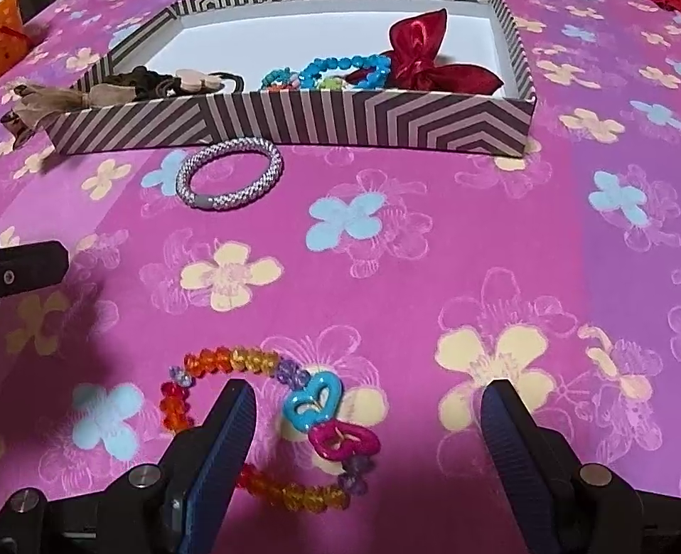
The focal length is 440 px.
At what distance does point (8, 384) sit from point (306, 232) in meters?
0.17

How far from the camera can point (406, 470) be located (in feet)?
0.44

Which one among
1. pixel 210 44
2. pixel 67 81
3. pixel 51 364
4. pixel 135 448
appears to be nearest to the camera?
pixel 135 448

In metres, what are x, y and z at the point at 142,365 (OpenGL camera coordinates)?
(-0.083, -0.037, -0.169)

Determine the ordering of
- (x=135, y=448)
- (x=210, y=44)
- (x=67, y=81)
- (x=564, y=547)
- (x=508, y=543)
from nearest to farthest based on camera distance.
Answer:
(x=564, y=547)
(x=508, y=543)
(x=135, y=448)
(x=210, y=44)
(x=67, y=81)

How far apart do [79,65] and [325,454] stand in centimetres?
51.4

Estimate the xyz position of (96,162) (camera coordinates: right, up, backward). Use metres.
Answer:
(-0.173, 0.080, -0.268)

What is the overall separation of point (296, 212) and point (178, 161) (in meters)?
0.10

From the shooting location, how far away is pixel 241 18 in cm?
39.1

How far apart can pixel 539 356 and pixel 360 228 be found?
9.7 cm

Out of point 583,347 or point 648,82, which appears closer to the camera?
point 583,347

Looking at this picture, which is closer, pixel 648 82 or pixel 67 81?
pixel 648 82

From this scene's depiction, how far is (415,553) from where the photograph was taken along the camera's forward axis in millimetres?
116

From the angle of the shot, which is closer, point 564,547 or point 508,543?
point 564,547

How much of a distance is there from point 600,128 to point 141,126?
294 mm

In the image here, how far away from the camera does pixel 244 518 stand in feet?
0.42

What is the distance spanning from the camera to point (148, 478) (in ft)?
0.24

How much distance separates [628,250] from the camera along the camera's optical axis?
6.96 inches

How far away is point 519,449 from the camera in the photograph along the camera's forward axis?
0.09m

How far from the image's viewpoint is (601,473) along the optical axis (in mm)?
70

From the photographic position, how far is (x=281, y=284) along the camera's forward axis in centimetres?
18.7

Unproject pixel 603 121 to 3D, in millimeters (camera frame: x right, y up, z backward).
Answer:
(173, 104, -241)

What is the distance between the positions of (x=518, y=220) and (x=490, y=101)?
0.06 meters
